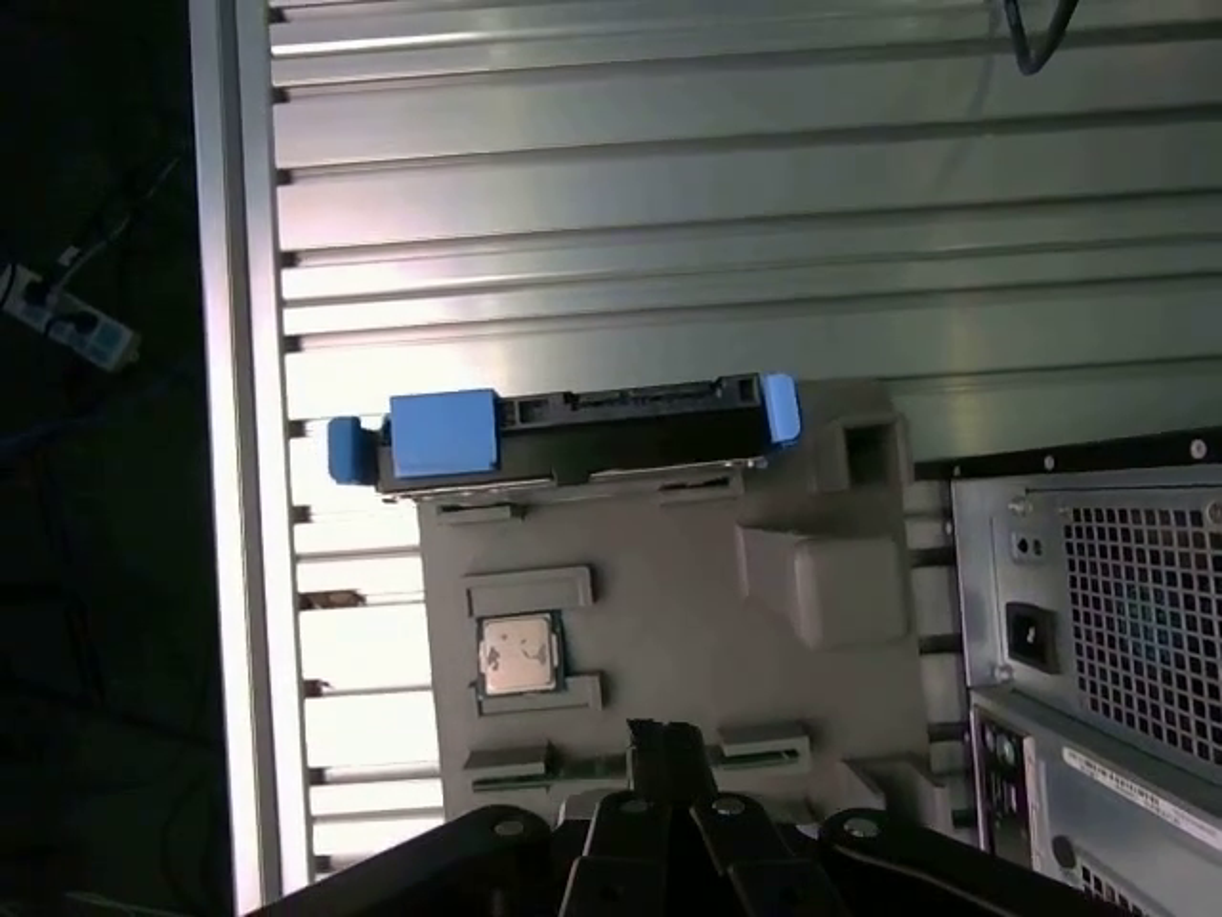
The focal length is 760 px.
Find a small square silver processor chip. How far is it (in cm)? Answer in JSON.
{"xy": [520, 648], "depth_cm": 32.8}
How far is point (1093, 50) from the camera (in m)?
0.356
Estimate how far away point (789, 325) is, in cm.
35.0
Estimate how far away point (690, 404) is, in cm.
19.3
